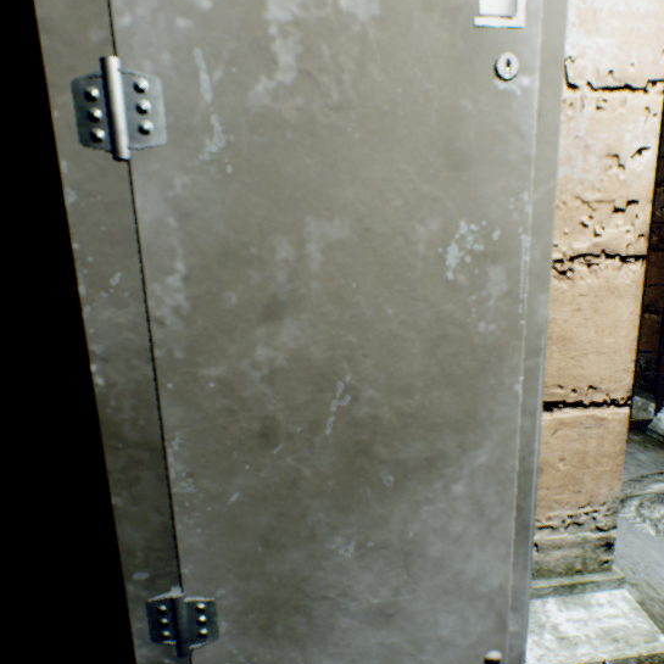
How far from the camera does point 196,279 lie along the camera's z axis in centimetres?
46

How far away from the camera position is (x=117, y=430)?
0.51 m

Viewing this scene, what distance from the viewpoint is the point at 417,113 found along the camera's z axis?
1.44 ft

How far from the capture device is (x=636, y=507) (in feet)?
4.48

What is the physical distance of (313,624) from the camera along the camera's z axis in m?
0.56

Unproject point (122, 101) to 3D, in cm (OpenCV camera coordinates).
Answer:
(-22, -24, 42)

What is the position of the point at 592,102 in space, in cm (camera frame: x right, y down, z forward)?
(51, -44, 73)

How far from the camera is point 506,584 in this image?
571mm

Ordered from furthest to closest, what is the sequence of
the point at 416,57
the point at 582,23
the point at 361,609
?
the point at 582,23 > the point at 361,609 > the point at 416,57

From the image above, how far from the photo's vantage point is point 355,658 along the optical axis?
0.58 m

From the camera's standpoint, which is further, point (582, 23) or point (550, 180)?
point (582, 23)

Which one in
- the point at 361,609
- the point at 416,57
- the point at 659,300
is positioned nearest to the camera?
the point at 416,57

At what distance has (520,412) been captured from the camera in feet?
1.74

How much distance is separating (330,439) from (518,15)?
21.5 inches

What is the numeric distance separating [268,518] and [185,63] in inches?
21.6

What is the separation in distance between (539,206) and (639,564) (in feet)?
4.26

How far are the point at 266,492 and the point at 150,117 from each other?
18.3 inches

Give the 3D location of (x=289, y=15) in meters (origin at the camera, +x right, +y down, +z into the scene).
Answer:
(-0.04, -0.34, 0.42)

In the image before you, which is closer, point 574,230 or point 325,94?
point 325,94

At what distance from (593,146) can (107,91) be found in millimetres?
828

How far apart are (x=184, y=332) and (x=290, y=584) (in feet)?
1.24

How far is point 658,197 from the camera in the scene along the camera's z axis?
6.26 ft
